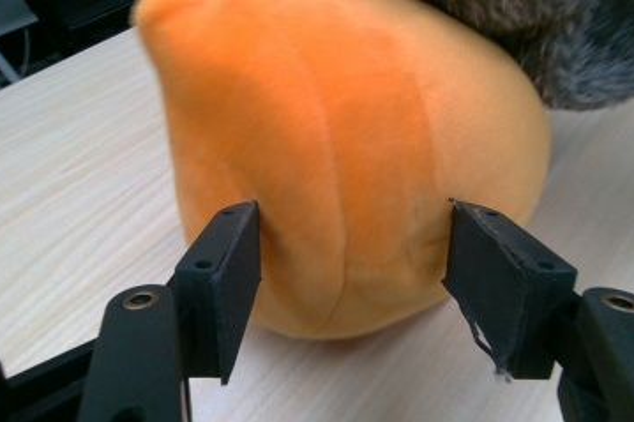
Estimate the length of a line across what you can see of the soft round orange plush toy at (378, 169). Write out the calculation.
True size ≈ 13.6 cm
Edges: (175, 169), (544, 169)
Size in pixels = 544 - 175 = 369 px
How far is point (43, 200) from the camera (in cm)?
23.5
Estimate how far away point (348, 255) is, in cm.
12.4
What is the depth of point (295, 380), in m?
0.149
